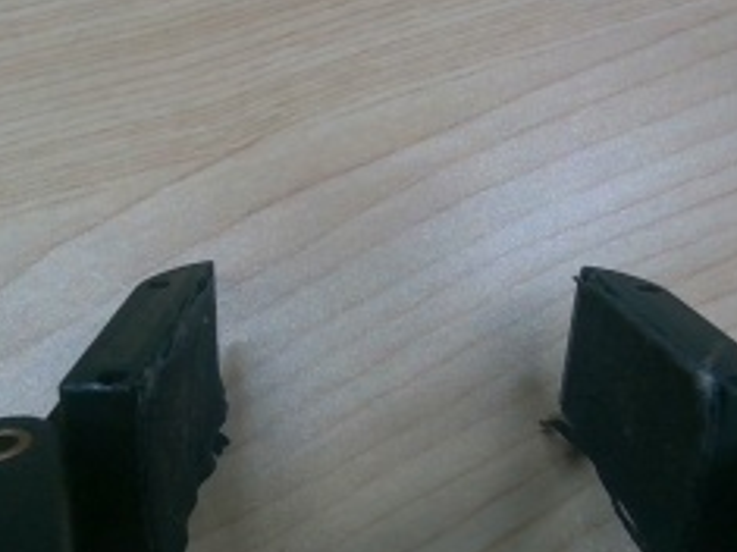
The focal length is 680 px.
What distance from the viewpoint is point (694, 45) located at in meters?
0.146

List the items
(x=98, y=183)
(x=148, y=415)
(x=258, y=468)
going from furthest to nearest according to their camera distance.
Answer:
(x=98, y=183) → (x=258, y=468) → (x=148, y=415)

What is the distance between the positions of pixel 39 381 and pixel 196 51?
7.3cm

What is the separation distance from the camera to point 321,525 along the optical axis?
3.91 inches

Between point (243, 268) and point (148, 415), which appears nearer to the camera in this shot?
point (148, 415)

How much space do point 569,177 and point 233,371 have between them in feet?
0.233

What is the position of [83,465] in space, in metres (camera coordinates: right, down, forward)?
(-0.029, 0.019, 0.066)

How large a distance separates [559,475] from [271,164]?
0.241 ft

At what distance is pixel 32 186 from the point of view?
0.403 feet

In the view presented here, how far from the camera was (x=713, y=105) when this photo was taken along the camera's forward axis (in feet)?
0.456

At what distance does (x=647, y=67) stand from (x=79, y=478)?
0.428 feet

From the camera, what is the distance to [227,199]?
0.405 feet

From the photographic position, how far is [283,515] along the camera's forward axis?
100mm

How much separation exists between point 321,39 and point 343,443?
84mm

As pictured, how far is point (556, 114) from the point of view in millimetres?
136

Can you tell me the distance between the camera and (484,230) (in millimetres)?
123

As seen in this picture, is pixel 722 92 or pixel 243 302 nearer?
pixel 243 302

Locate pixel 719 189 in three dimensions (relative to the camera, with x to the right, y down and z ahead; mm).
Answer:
(65, -16, 130)

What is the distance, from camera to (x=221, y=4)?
0.145 meters

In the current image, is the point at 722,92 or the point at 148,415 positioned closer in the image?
the point at 148,415

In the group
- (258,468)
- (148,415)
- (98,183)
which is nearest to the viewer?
(148,415)

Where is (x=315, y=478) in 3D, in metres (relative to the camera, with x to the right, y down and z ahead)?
(-0.008, 0.031, 0.102)
